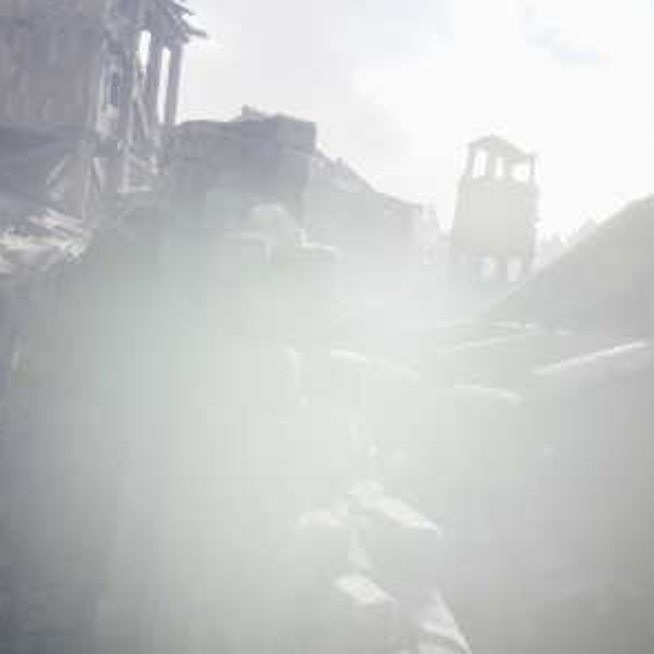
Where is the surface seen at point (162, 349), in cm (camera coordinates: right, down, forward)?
(-143, 16, 696)

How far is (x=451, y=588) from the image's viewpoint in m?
8.75

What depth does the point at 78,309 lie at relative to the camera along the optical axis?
22.7 ft

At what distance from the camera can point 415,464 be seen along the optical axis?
33.3 feet

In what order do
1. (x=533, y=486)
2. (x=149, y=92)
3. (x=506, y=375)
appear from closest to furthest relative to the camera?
(x=533, y=486) < (x=506, y=375) < (x=149, y=92)

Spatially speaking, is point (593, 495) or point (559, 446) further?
point (559, 446)

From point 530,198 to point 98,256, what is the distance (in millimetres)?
33898

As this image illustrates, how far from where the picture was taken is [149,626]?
6.72 meters

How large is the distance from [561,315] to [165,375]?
23.8ft

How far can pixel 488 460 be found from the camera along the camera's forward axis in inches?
474

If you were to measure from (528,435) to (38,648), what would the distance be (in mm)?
5122

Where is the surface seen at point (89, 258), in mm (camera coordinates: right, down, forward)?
(-2095, -671, 6971)

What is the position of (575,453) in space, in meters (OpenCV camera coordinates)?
(3.69, 1.85, 10.23)

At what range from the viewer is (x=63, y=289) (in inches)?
270

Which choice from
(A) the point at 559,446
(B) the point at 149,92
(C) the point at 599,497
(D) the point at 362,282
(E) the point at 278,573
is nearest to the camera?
(E) the point at 278,573

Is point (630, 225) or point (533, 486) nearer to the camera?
point (533, 486)

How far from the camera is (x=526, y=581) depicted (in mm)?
8184

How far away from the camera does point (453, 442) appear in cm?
1294

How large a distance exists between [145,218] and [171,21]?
20.6 m

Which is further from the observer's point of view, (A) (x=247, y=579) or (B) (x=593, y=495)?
(B) (x=593, y=495)

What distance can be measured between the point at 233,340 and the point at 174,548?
1896 mm

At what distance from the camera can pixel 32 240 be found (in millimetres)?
16147

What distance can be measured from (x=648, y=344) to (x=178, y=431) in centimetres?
597
